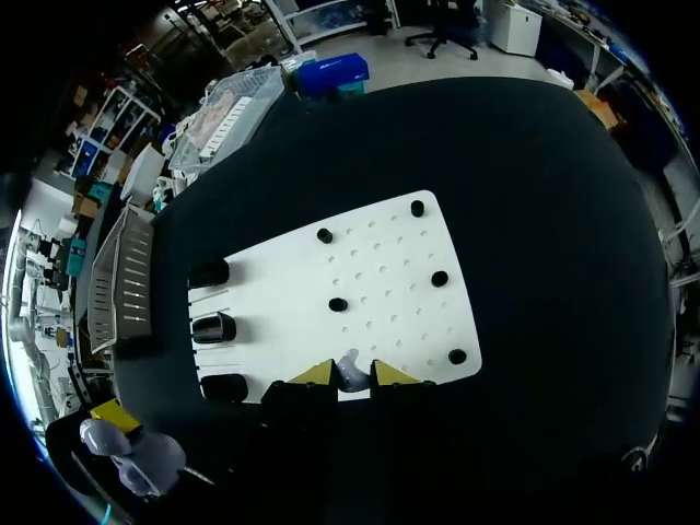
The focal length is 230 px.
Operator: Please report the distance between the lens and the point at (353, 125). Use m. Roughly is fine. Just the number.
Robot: 0.23
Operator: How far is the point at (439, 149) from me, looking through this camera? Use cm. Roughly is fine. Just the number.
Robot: 20
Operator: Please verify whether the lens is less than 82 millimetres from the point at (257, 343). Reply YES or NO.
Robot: NO
